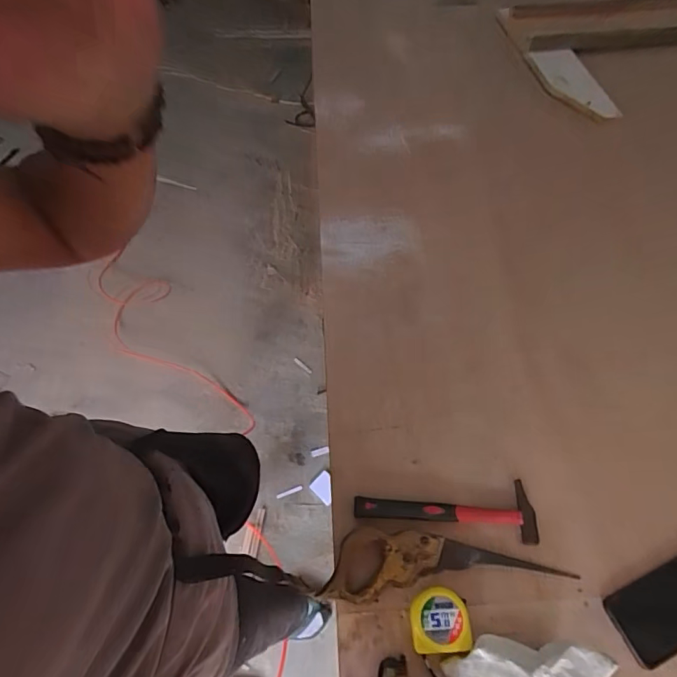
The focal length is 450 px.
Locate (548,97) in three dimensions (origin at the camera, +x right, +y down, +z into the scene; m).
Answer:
(0.517, -0.593, 1.110)

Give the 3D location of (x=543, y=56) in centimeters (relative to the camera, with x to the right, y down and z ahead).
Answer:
(54.6, -74.9, 120.2)

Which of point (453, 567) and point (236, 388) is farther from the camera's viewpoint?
point (236, 388)

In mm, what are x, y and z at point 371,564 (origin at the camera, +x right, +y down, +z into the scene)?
(42, 287, 572)

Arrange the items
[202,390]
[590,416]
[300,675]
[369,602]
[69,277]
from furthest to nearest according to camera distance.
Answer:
[69,277], [202,390], [300,675], [590,416], [369,602]

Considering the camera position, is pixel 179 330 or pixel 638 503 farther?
pixel 179 330

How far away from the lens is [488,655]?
502 mm

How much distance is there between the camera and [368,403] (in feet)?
2.297

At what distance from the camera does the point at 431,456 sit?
0.667 m

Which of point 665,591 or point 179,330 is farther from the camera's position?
point 179,330

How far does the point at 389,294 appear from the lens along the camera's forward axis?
0.825 meters

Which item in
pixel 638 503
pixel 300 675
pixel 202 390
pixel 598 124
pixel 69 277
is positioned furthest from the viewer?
pixel 69 277

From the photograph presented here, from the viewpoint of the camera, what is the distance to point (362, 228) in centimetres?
90.8

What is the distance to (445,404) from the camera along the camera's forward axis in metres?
0.706

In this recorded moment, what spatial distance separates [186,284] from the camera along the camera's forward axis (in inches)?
77.92

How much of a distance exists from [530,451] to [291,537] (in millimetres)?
996

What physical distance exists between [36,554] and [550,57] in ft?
4.844

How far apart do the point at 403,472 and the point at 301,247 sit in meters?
1.652

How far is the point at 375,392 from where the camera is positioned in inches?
28.08

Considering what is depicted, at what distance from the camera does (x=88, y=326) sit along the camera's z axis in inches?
74.99

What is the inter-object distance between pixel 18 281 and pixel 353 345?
1760 mm

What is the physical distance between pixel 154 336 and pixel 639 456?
70.25 inches

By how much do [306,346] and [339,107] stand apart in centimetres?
93.0
